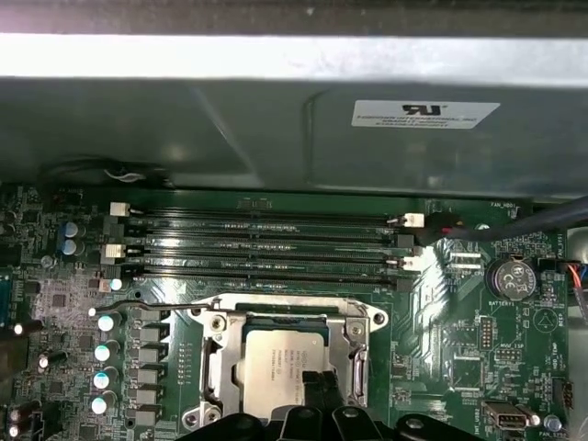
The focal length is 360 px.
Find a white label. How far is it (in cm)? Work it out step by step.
Pixel: (370, 114)
Edge pixels: (354, 112), (486, 116)
Size in the image = sqrt((486 - 354)^2 + (116 - 112)^2) = 132 px
Physical size ≈ 3.0 cm
Distance from the camera = focal length * physical size / size in the image = 360 * 3.0 / 132 = 8.2 cm
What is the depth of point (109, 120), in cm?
10.5
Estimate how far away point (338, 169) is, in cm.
14.4
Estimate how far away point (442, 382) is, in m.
0.18
